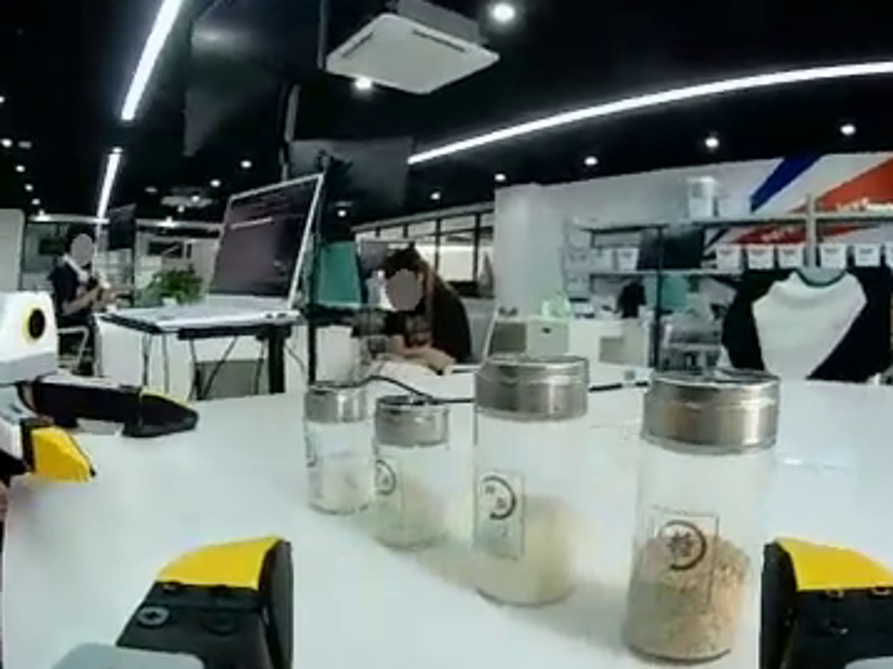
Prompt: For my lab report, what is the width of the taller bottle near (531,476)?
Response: About 1.9 inches

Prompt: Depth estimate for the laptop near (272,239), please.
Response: About 33.6 inches

